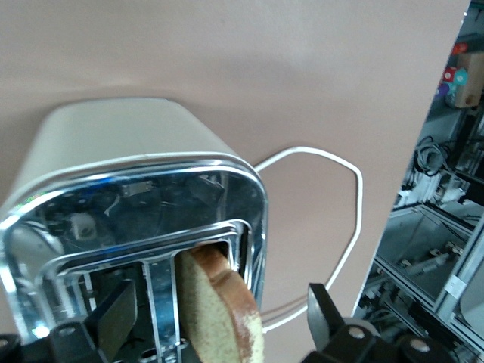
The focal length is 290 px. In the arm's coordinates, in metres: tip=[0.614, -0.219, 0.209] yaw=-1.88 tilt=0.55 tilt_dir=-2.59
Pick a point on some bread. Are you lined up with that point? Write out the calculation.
Bread: pixel (219, 313)
Spot straight below the gripper: (204, 252)
Gap right in the picture ≈ -0.001 m
Gap up in the picture ≈ -0.027 m
Picture right, in the arm's axes = (cos(yaw), sin(yaw)) = (cos(-1.88), sin(-1.88)) = (-0.304, -0.953)
Picture up, in the arm's axes = (-sin(yaw), cos(yaw)) = (0.953, -0.304)
Move = gap right * picture right + gap up * picture up = -0.001 * (-0.304, -0.953) + (-0.027) * (0.953, -0.304) = (-0.025, 0.009) m
Goal = tip + move = (0.614, -0.219) + (-0.025, 0.009) = (0.589, -0.210) m
Length of the move = sqrt((-0.025)^2 + 0.009^2) = 0.027 m
Lined up (within 0.02 m)? 0.027 >= 0.02, so no
